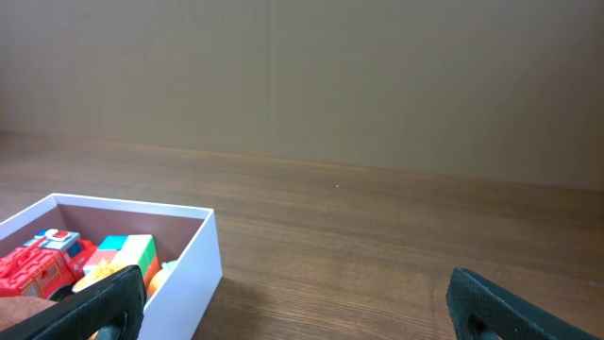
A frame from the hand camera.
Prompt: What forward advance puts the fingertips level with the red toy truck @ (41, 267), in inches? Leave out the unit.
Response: 5.3

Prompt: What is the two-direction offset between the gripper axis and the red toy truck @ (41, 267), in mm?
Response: 229 left, then 120 down

